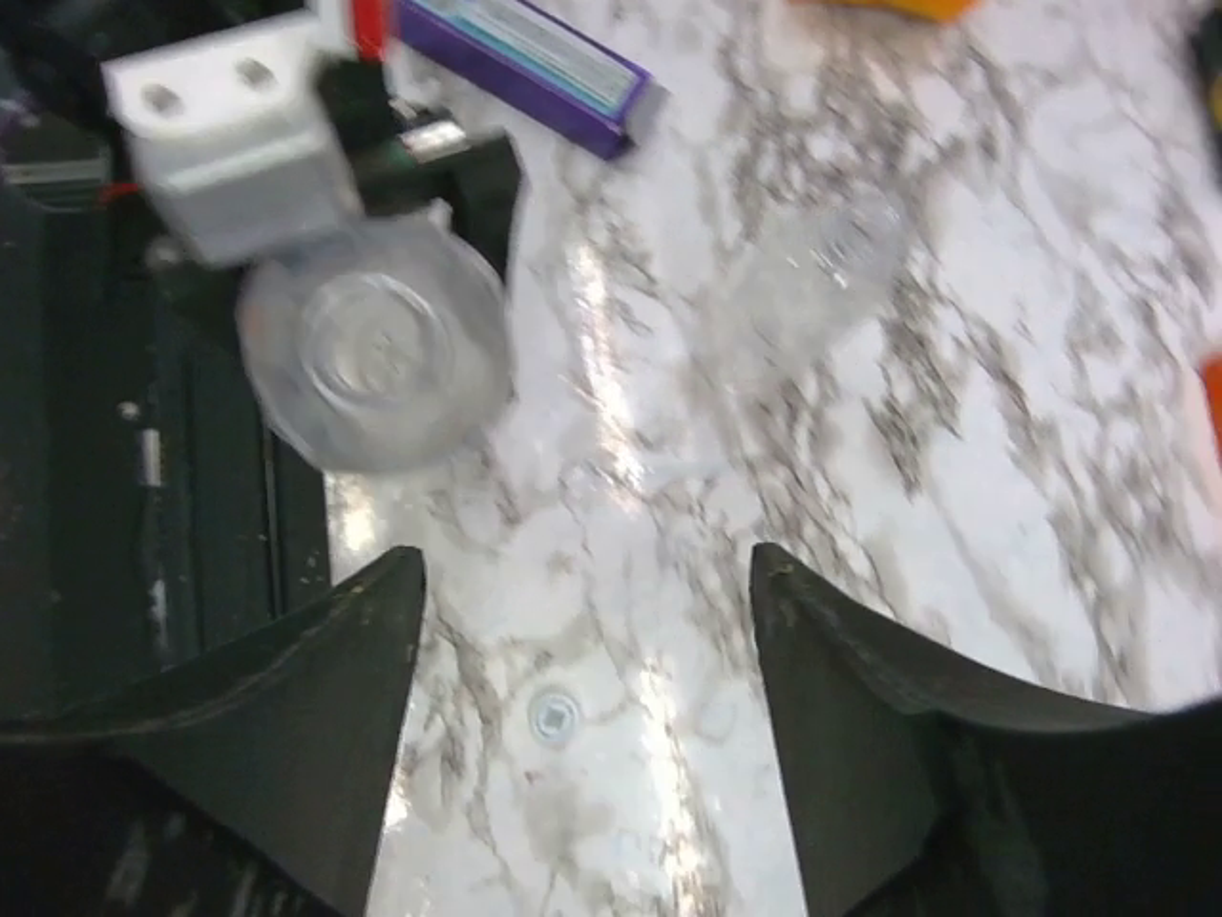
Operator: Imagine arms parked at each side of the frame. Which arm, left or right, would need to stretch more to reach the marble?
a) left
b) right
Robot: a) left
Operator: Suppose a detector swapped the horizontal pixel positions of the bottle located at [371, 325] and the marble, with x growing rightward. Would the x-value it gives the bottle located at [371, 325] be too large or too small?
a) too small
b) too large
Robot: b) too large
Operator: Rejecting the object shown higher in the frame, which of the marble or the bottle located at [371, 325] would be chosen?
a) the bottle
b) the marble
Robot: b) the marble
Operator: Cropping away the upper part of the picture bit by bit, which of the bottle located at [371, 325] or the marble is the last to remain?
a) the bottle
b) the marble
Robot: b) the marble
